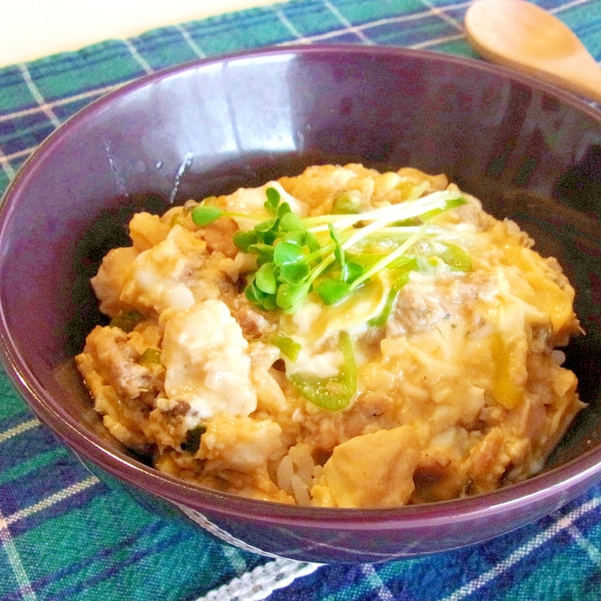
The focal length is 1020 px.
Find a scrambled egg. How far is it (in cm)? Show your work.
Location: (404, 366)
Edge pixels: (89, 345), (572, 374)
Size in pixels = √((572 − 89)² + (374 − 345)²) = 484 px
True size ≈ 12.0 cm
Depth = focal length × true size / size in pixels = 1020 × 12.0 / 484 = 25.3 cm
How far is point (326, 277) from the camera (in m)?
0.264
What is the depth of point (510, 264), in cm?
28.0
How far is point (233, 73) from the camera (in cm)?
30.2
